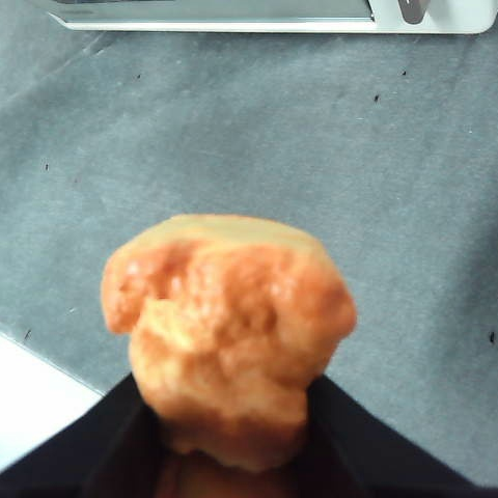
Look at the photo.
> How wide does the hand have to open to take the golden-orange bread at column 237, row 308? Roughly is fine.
About 4 cm.
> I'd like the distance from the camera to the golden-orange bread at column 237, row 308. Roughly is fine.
About 8 cm.
